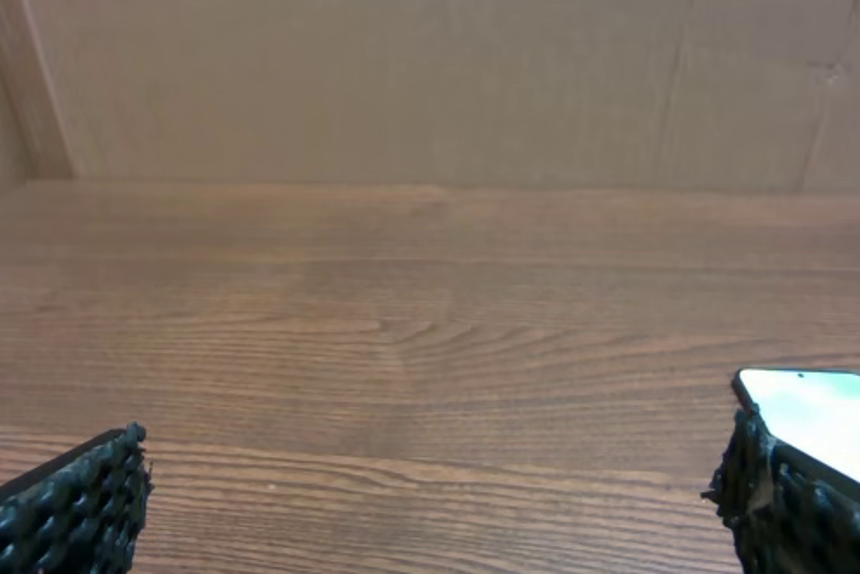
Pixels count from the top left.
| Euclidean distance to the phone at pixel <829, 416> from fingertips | 31.6 centimeters. |
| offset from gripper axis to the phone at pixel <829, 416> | 22.8 centimeters to the right and 14.0 centimeters down. |
